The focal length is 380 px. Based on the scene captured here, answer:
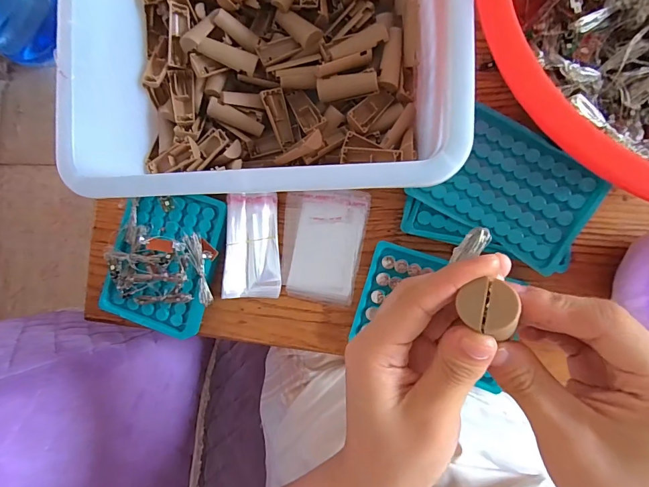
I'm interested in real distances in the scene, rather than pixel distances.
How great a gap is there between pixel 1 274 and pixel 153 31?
1.041m

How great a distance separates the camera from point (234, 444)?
1.545ft

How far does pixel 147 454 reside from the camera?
39.2 cm

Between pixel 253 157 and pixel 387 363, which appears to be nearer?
pixel 387 363

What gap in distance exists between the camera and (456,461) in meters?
0.273

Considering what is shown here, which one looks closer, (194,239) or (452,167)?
(452,167)

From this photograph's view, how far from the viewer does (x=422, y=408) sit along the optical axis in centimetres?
15.8

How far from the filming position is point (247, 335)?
0.369 m

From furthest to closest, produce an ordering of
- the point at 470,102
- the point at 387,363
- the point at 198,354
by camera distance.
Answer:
the point at 198,354
the point at 470,102
the point at 387,363

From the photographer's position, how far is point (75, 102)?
0.892 feet

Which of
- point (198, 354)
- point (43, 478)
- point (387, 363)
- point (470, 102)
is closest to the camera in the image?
point (387, 363)

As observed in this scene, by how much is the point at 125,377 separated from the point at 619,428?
1.256ft

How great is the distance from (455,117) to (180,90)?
23.9 cm

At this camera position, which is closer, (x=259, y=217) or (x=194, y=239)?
(x=194, y=239)

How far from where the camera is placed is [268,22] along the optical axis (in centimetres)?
34.1

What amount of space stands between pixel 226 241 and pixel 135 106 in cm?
13.6

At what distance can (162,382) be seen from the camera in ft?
1.350

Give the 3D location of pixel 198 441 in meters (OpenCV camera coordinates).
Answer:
(-0.160, 0.250, 0.476)

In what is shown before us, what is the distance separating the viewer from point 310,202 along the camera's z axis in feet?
1.165

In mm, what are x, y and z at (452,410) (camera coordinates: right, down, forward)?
(53, 70, 156)

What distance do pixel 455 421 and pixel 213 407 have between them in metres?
0.407

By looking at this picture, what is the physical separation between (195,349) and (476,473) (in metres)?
0.329

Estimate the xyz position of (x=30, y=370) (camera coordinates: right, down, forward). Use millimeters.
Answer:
(-235, 102, 300)
